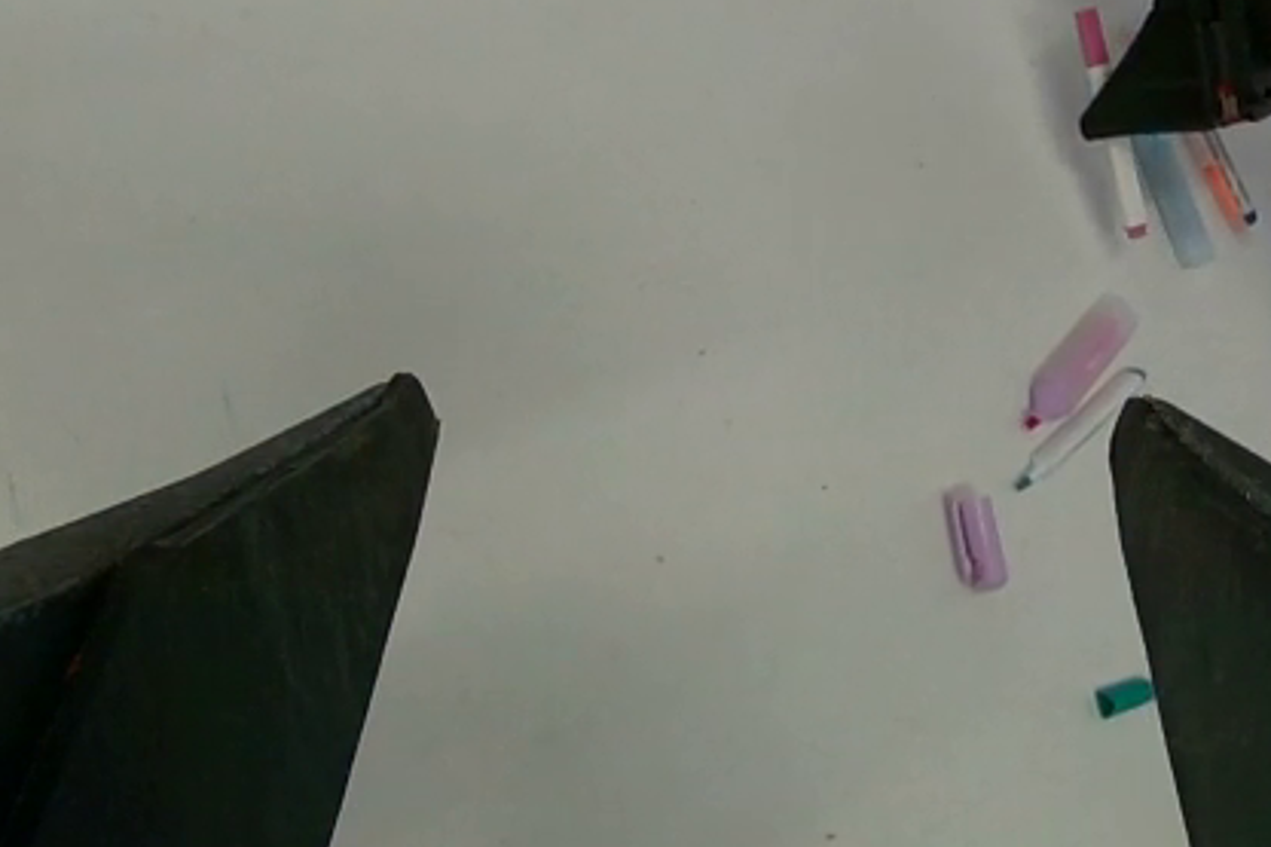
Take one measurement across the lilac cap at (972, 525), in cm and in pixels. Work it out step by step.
Actual span ≈ 4.4 cm
Edge pixels: (965, 488), (985, 587)
Apparent span = sqrt((985 - 965)^2 + (587 - 488)^2) = 101 px
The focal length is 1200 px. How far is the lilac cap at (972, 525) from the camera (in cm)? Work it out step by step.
Distance = focal length * actual span / apparent span = 1200 * 4.4 / 101 = 52.3 cm
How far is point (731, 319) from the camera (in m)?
0.516
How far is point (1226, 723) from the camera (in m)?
0.108
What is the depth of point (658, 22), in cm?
54.9
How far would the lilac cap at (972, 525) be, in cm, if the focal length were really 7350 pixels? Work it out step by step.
Distance = focal length * actual span / apparent span = 7350 * 4.4 / 101 = 320.2 cm
